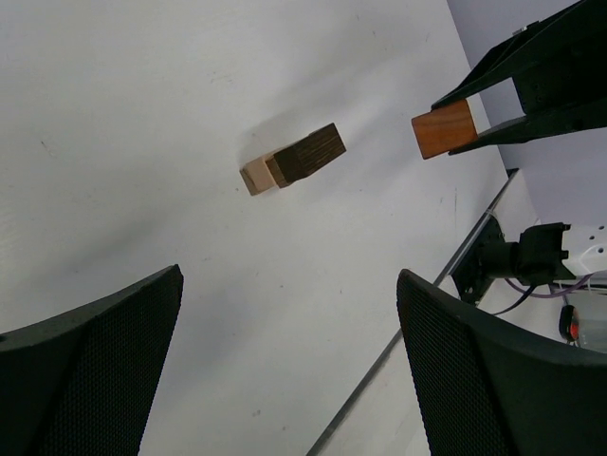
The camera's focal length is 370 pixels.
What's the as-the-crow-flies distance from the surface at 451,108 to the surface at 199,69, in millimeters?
Best guess: 243mm.
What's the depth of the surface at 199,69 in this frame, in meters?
Depth: 0.362m.
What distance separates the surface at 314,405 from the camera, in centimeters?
That's 41.1cm.
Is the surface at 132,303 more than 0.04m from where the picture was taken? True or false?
true
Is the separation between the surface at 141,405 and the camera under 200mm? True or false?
true
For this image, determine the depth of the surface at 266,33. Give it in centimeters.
About 41.7cm from the camera.
